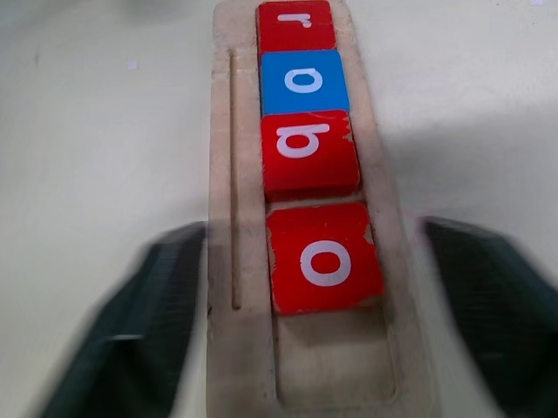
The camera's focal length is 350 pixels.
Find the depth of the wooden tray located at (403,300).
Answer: Around 0.097 meters
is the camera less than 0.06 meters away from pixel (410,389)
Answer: No
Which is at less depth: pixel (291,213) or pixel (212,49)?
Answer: Pixel (291,213)
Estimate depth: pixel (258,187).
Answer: Around 0.114 meters
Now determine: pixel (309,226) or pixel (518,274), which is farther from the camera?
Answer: Pixel (309,226)
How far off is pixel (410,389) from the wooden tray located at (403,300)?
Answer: Around 0.023 meters
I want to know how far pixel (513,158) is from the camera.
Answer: Around 0.125 meters
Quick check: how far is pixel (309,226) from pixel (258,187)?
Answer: Around 0.023 meters
